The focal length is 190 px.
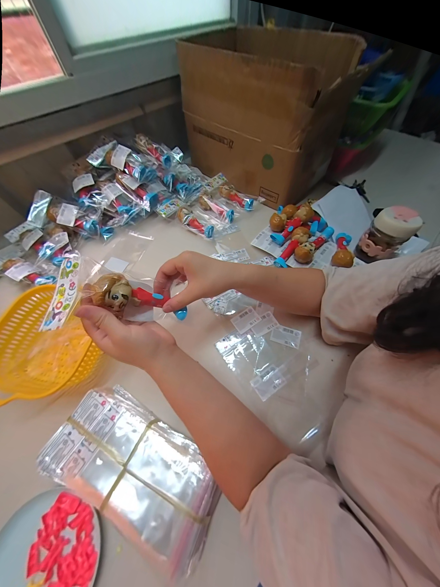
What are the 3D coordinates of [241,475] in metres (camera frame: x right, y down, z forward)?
(0.025, 0.216, 0.222)

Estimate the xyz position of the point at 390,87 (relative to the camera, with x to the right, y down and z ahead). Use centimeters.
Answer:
(49.2, -59.6, 53.9)

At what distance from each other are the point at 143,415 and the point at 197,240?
1.365 feet

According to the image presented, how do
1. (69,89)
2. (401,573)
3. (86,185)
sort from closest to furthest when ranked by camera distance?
(401,573), (86,185), (69,89)

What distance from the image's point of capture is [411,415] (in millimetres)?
166

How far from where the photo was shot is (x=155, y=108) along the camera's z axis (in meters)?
0.600

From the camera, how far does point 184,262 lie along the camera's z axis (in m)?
0.266

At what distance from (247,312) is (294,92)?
0.452m

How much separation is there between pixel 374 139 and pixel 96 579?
44.99 inches

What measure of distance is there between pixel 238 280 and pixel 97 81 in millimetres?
862

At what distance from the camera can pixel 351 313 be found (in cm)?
30.4

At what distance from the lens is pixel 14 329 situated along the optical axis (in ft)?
1.207

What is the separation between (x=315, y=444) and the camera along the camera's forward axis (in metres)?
0.313

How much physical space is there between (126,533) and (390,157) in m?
1.173

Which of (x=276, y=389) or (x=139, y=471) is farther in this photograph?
(x=276, y=389)

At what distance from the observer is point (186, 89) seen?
0.540 metres

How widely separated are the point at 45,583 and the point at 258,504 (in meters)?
0.309

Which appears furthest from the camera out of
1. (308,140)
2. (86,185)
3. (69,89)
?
(69,89)

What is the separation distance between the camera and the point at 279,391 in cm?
35.1

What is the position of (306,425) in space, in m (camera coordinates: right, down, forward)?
(0.151, 0.230, 0.325)

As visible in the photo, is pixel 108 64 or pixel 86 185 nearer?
pixel 86 185

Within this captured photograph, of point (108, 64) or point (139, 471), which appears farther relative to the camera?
point (108, 64)

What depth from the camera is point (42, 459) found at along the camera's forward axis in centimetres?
27.7
